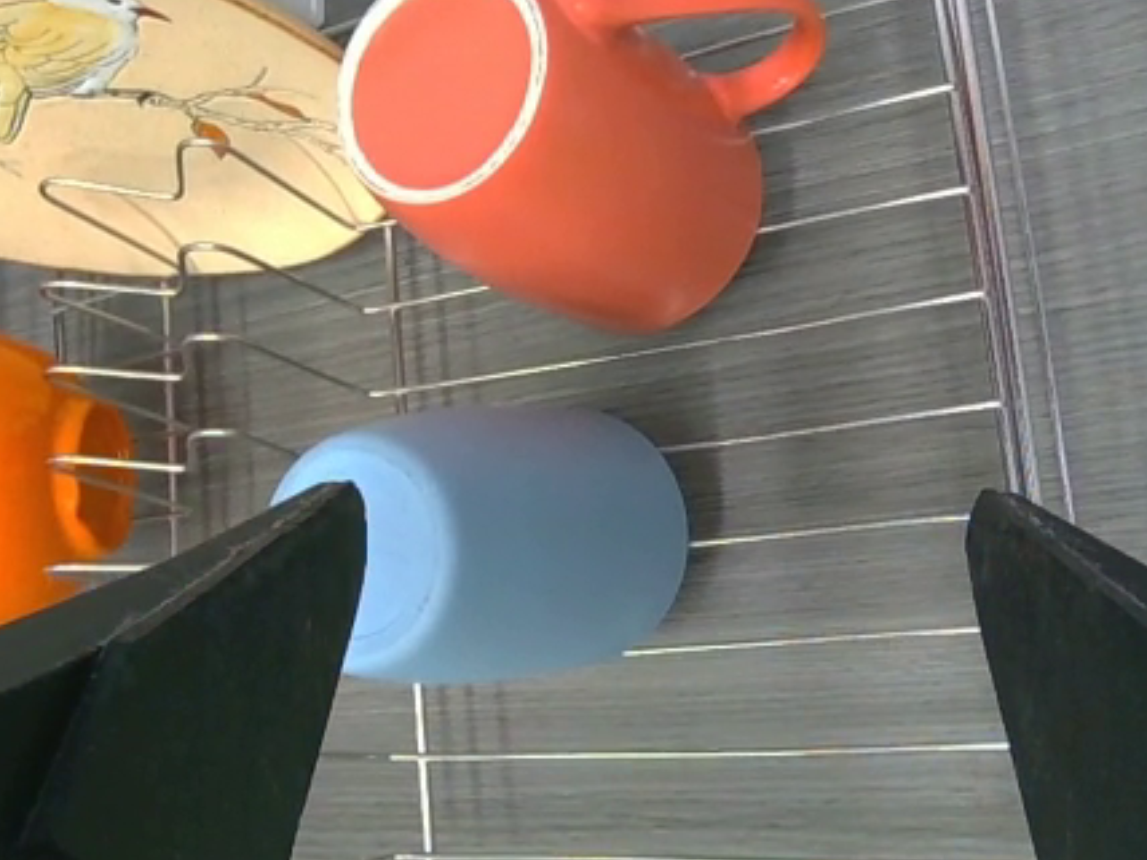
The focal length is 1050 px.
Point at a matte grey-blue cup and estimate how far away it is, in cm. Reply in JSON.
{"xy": [513, 534], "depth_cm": 22.7}
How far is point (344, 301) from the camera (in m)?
0.368
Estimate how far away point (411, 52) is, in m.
0.234
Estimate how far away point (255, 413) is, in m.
0.408
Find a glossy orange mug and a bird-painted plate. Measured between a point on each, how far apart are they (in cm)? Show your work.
Glossy orange mug: pixel (569, 146), depth ≈ 22.6 cm
Bird-painted plate: pixel (30, 68), depth ≈ 27.7 cm
Difference in the image plane ≈ 15.3 cm
Depth difference = 27.7 - 22.6 = 5.1 cm
Distance = √(difference in the image plane² + depth difference²) = √(15.3² + 5.1²) = 16.1 cm
